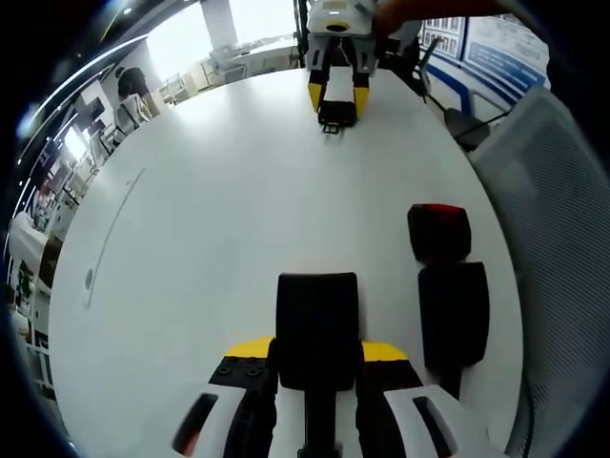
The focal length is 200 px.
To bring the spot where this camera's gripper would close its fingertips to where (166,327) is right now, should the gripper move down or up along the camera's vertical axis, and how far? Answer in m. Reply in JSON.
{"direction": "down", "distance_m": 0.021}

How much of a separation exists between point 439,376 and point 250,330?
0.148 m

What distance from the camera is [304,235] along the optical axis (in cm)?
17.1

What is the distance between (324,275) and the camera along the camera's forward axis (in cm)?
11.6

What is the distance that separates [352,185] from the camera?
19.2 cm

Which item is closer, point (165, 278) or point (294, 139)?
point (165, 278)

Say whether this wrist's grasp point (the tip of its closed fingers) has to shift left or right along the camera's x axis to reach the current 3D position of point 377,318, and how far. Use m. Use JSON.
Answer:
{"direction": "right", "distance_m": 0.042}

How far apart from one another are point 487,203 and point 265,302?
256mm

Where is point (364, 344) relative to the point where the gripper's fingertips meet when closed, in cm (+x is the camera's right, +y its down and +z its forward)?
(2.3, -0.5, -2.0)

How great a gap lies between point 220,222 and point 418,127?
0.982 ft

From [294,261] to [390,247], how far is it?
0.078 meters

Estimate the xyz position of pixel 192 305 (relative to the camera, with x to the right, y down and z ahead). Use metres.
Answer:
(-0.109, 0.055, 0.150)

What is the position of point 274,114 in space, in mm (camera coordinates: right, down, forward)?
(-68, -214, 284)

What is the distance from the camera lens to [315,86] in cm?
22.1

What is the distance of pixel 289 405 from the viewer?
0.358ft

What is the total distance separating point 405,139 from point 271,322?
262 millimetres

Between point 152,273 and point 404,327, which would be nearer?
point 404,327

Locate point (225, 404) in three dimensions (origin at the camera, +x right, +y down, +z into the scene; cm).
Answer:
(-2.9, 5.2, 4.6)

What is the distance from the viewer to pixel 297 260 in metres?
0.161

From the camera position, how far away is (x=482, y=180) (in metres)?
0.194

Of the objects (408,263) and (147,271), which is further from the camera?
(147,271)

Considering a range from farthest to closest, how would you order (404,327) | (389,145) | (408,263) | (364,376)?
(389,145), (408,263), (404,327), (364,376)

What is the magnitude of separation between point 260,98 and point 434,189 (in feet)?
1.242

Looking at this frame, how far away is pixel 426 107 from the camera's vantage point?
276 millimetres

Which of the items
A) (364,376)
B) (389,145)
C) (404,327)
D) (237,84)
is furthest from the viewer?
(237,84)

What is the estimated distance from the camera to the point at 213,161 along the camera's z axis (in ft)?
0.790

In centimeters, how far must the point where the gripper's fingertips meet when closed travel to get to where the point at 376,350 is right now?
3.9
